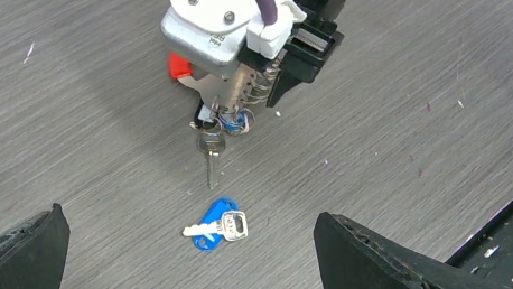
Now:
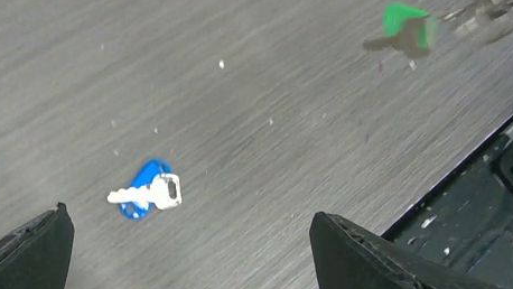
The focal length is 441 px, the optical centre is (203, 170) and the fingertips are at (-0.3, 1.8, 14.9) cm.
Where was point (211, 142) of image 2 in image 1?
[272, 182]
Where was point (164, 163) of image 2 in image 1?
[231, 201]
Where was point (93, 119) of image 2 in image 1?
[169, 165]
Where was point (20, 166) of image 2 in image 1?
[109, 207]
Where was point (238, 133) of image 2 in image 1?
[296, 173]
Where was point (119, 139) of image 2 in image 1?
[191, 181]
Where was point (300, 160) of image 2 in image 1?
[356, 195]
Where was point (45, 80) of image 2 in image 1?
[128, 134]
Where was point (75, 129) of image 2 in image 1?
[154, 174]
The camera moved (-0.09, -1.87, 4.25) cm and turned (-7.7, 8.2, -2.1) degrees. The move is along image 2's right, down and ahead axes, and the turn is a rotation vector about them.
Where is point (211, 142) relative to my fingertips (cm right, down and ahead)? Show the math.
Same point in image 1: (272, 182)
Lens distortion: small
Corrected for the turn = (272, 182) rotated by (7.7, -8.2, 2.1) degrees = (209, 124)
Disparity in y = 124 − 142 = -18 px
Pixels from centre = 124 − 170 = -46 px
Depth = (focal length × move down − pixels from centre × move ahead) / disparity = (441 × (-1.87) − (-46) × 4.25) / (-18) = (-824.67 − (-195.5)) / (-18) = -629.17 / (-18) = 35.0 cm
Right of the camera = (x − centre x) × depth / focal length = (211 − 203) × 35.0 / 441 = 0.6 cm
Down from the camera = (y − centre y) × depth / focal length = (142 − 170) × 35.0 / 441 = -2.2 cm
Offset = (right, down, depth) − fingertips = (0.6, -2.2, 35.0) − (-0.3, 1.8, 14.9) = (0.9, -4.0, 20.1) cm
Would the fingertips close on that exact spot? no
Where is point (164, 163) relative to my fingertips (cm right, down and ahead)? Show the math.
Same point in image 1: (231, 201)
Lens distortion: small
Corrected for the turn = (231, 201) rotated by (7.7, -8.2, 2.1) degrees = (168, 141)
Disparity in y = 141 − 163 = -22 px
Pixels from centre = 141 − 170 = -29 px
Depth = (focal length × move down − pixels from centre × move ahead) / disparity = (441 × (-1.87) − (-29) × 4.25) / (-22) = (-824.67 − (-123.25)) / (-22) = -701.42 / (-22) = 31.9 cm
Right of the camera = (x − centre x) × depth / focal length = (164 − 203) × 31.9 / 441 = -2.8 cm
Down from the camera = (y − centre y) × depth / focal length = (163 − 170) × 31.9 / 441 = -0.5 cm
Offset = (right, down, depth) − fingertips = (-2.8, -0.5, 31.9) − (-0.3, 1.8, 14.9) = (-2.5, -2.3, 17.0) cm
Would the fingertips close on that exact spot? no
